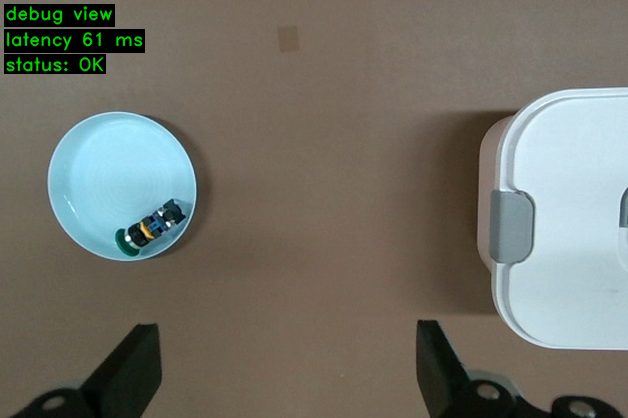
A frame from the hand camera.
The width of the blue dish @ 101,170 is 18.5 cm.
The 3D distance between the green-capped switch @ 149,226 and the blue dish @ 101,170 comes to 10.4 cm.
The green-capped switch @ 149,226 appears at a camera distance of 51.2 cm.
